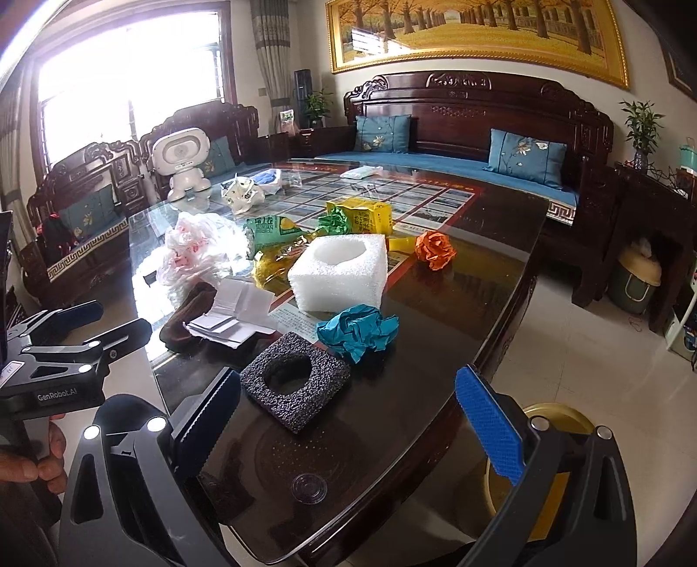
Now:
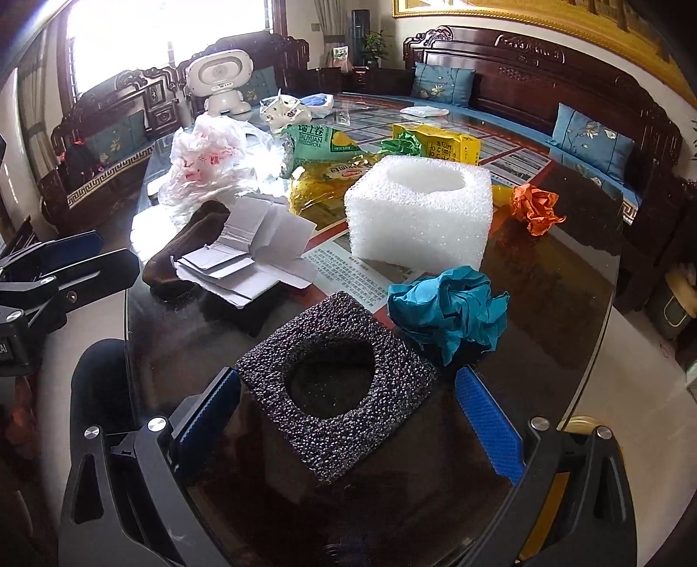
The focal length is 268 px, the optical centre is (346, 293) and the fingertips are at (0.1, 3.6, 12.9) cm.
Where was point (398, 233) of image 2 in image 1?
[322, 293]
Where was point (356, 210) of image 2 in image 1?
[295, 282]
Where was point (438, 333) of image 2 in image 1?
[346, 345]
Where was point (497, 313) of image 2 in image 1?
[389, 328]
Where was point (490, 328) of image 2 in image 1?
[384, 337]
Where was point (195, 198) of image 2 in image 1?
[184, 278]
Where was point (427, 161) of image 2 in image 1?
[342, 238]
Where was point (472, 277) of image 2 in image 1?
[367, 310]
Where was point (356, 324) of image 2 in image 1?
[299, 347]
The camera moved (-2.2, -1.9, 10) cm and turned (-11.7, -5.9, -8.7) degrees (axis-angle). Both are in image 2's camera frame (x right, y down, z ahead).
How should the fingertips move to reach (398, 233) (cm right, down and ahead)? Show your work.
Match in image 1: (322, 293)
Lens distortion: small
Without the rotation = (322, 293) rotated by (11.7, 5.9, 8.7) degrees = (354, 236)
Shift in x = 354 - 398 = -44 px
Pixels from centre = 354 - 346 = 8 px
Depth = (focal length * move right - pixels from centre * move ahead) / shift = (268 * (-2.2) - 8 * 10) / (-44) = (-589.6 - 80) / (-44) = -669.6 / (-44) = 15.2 cm
Right of the camera = (x - centre x) * depth / focal length = (398 - 346) * 15.2 / 268 = 2.9 cm
Down from the camera = (y - centre y) * depth / focal length = (233 - 293) * 15.2 / 268 = -3.4 cm
From the fingertips = (right, down, depth) - fingertips = (2.9, -3.4, 15.2) - (0.1, 3.6, 12.9) = (2.8, -7.0, 2.3) cm
Between the fingers? no
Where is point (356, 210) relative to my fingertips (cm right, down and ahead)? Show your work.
Match in image 1: (295, 282)
Lens distortion: small
Without the rotation = (295, 282) rotated by (11.7, 5.9, 8.7) degrees = (328, 221)
Shift in x = 328 - 356 = -28 px
Pixels from centre = 328 - 346 = -18 px
Depth = (focal length * move right - pixels from centre * move ahead) / shift = (268 * (-2.2) - (-18) * 10) / (-28) = (-589.6 - (-180)) / (-28) = -409.6 / (-28) = 14.6 cm
Right of the camera: about 0.6 cm
Down from the camera: about -4.7 cm
From the fingertips = (right, down, depth) - fingertips = (0.6, -4.7, 14.6) - (0.1, 3.6, 12.9) = (0.5, -8.3, 1.7) cm
Between the fingers? no
